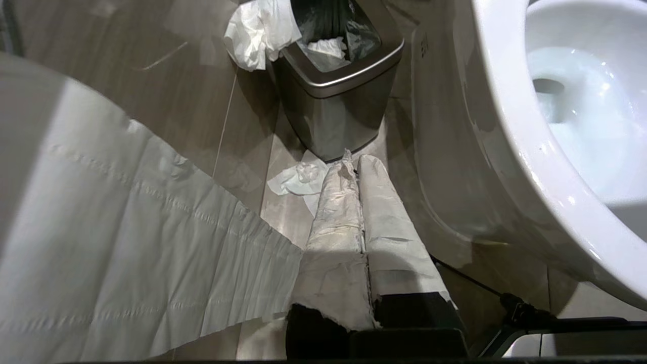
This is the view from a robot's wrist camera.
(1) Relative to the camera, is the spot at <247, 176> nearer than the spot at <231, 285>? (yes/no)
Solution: no
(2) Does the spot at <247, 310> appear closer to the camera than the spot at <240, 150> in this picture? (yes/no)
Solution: yes
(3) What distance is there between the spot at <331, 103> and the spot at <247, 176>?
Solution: approximately 22.0 cm
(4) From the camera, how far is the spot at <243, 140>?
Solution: approximately 58.7 cm
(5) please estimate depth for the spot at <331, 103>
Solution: approximately 52.8 cm
